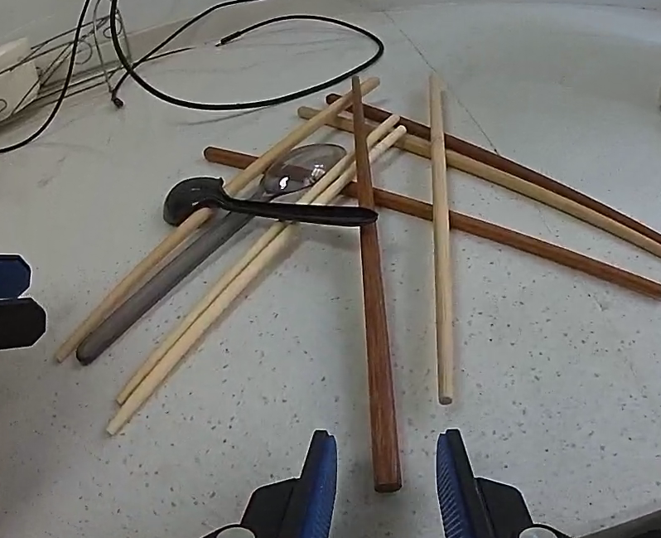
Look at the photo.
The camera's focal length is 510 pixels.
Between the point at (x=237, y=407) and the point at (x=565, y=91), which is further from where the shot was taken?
The point at (x=565, y=91)
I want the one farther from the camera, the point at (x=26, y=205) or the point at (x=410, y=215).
The point at (x=26, y=205)
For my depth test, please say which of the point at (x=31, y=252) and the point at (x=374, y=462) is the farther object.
The point at (x=31, y=252)
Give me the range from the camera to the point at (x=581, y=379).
142 millimetres
